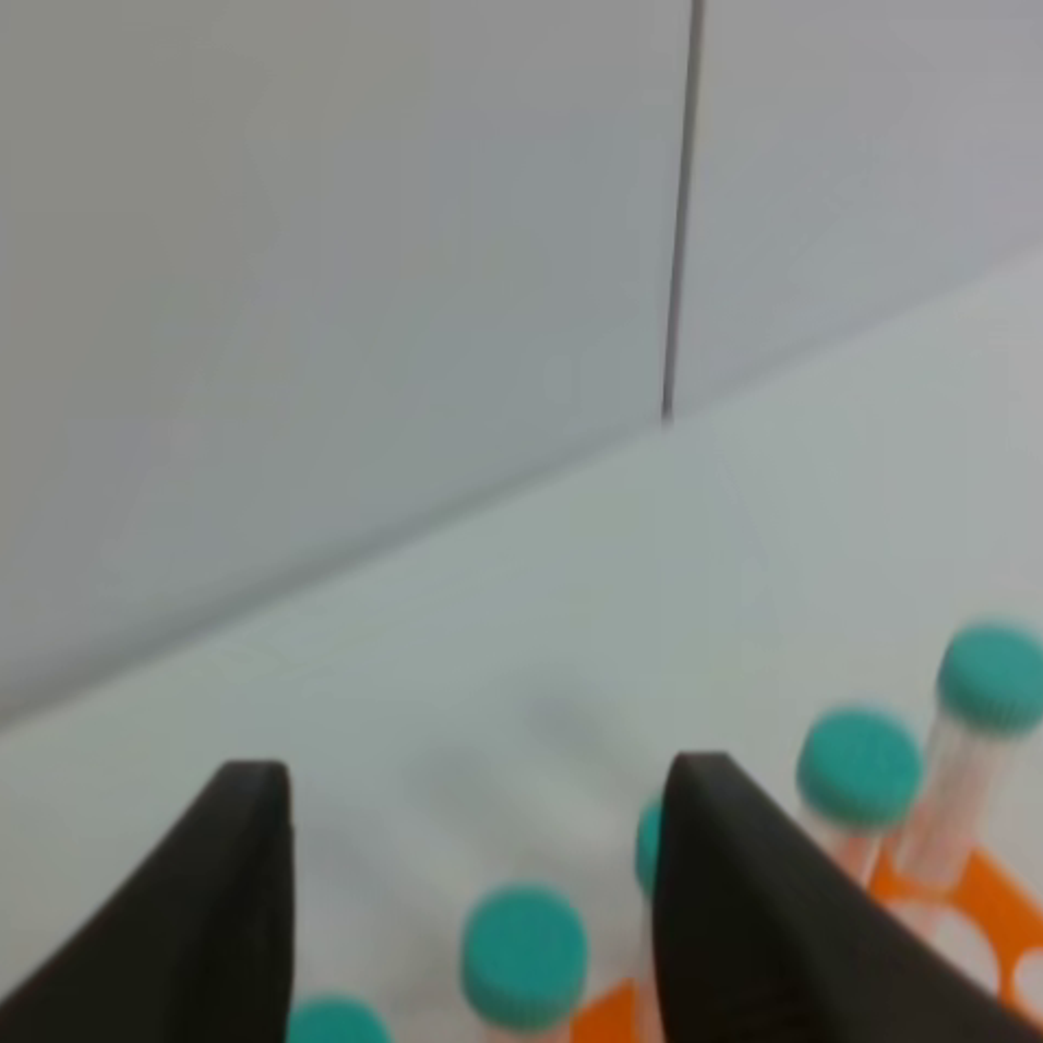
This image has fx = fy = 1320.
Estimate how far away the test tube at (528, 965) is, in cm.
19.2
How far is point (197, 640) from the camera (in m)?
0.391
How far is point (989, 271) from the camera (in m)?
0.525
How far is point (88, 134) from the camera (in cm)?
30.8
